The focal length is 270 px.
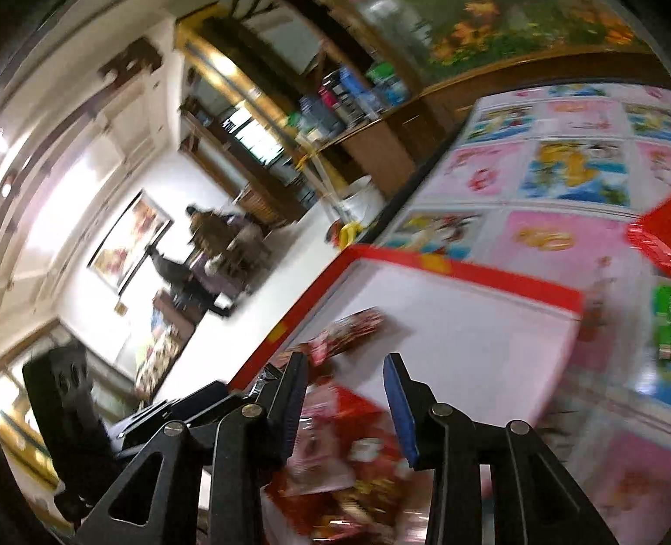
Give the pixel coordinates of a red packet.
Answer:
(662,240)

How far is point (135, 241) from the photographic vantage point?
12.642ft

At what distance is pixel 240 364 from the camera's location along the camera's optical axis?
2088 millimetres

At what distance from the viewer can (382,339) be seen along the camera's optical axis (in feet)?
0.692

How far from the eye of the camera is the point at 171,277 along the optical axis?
2564mm

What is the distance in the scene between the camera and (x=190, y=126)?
3.025 m

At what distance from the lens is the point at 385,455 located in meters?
0.115

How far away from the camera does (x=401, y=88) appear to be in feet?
3.668

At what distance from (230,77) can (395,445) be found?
243.3 centimetres

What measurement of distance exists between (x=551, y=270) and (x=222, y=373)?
2.552 m

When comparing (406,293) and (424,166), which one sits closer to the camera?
(406,293)

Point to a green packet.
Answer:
(669,322)

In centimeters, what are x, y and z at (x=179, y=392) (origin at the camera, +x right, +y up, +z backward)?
(-192.4, -142.9, -262.6)

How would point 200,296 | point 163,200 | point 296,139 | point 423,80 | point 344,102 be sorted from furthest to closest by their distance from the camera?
1. point 163,200
2. point 200,296
3. point 296,139
4. point 344,102
5. point 423,80

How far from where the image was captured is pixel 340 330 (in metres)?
0.222

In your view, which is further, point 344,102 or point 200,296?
point 200,296

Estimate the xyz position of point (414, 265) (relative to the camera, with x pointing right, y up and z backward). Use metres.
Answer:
(0.070, 0.007, -0.231)

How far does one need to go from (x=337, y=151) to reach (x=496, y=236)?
6.354 feet

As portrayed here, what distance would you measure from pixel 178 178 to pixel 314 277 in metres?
3.920
